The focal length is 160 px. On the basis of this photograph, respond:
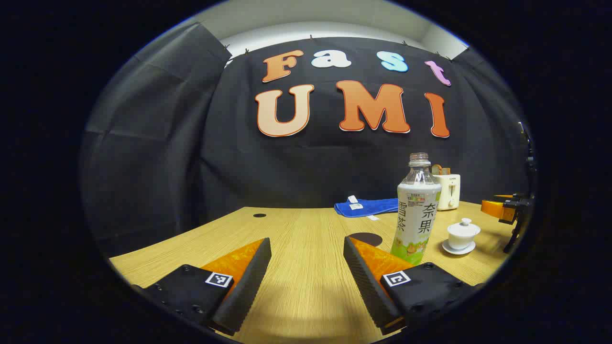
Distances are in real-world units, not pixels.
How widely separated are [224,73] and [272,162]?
795mm

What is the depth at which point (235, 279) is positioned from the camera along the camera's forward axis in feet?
0.226

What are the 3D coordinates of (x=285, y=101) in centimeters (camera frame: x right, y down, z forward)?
(-10.2, -40.1, 64.7)

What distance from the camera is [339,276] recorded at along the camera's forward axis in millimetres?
191

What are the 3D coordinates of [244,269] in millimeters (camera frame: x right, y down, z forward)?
(-44, 76, 82)

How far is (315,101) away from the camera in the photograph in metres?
0.634

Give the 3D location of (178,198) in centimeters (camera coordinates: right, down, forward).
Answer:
(-60.8, 12.6, 52.8)

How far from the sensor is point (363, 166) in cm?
64.5

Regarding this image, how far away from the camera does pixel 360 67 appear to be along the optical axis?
0.592 metres

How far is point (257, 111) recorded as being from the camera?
67.5 cm

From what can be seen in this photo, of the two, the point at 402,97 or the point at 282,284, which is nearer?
the point at 282,284

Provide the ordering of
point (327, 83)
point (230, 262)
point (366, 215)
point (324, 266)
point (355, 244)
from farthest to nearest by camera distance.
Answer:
point (327, 83) > point (366, 215) > point (324, 266) > point (355, 244) > point (230, 262)

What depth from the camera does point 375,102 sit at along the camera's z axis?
0.597 meters

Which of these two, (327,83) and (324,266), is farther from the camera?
(327,83)

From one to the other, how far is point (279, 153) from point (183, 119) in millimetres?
572

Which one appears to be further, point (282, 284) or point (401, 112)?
point (401, 112)

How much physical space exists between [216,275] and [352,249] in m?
0.111

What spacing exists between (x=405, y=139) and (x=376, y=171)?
23.8 cm

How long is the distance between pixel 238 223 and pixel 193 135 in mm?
578

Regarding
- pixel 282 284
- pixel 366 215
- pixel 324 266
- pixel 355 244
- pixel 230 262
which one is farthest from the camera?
pixel 366 215

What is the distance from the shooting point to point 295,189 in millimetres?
652

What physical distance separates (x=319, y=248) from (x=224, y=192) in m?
0.566

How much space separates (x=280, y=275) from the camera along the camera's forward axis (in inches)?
7.76
